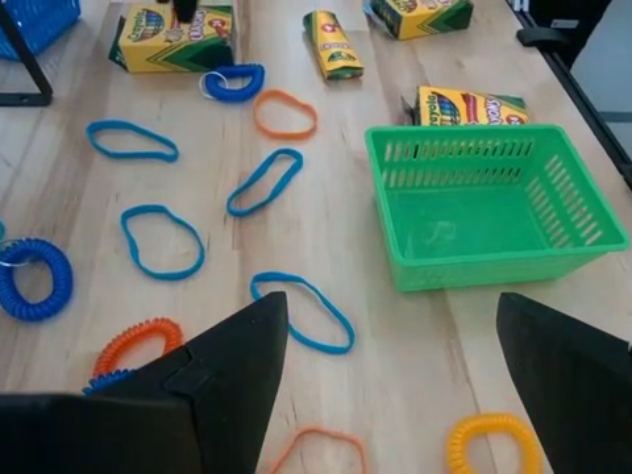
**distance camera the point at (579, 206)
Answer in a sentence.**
It's roughly 279 mm from the lens.

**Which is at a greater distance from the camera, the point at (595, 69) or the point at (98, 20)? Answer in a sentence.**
The point at (595, 69) is farther.

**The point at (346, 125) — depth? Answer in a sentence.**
Its depth is about 381 mm.

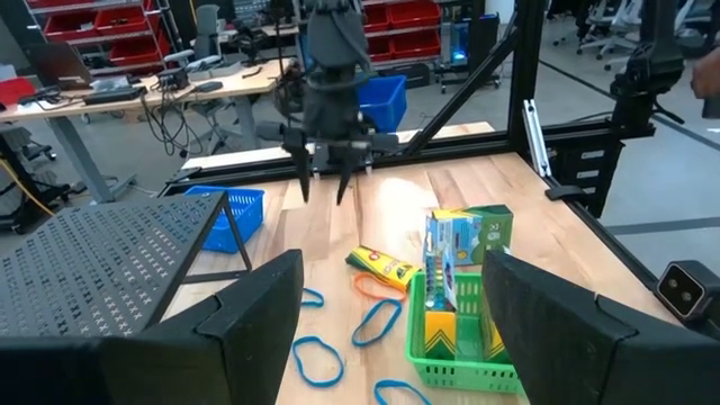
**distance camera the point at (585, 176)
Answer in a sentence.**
It's roughly 773 mm from the lens.

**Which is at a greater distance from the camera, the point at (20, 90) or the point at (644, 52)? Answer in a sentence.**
The point at (20, 90) is farther.

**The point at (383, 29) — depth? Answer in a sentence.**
Its depth is about 4080 mm.

